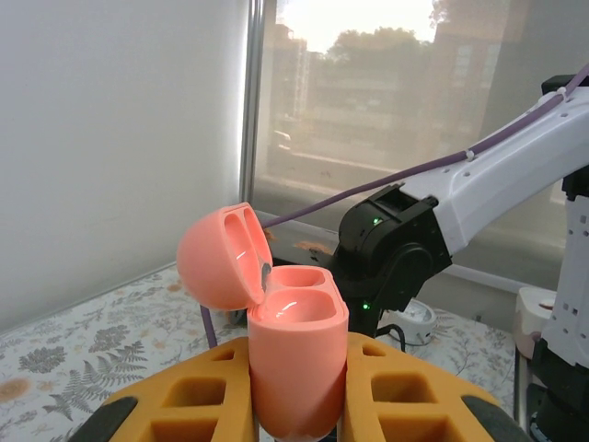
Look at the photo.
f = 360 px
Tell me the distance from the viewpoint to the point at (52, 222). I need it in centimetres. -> 65.9cm.
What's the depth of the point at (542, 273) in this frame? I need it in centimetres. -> 76.3cm.
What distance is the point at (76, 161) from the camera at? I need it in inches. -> 26.3in.
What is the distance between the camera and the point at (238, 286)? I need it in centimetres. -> 7.1cm.
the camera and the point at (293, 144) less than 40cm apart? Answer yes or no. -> No.
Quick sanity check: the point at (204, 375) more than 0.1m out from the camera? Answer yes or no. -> No.
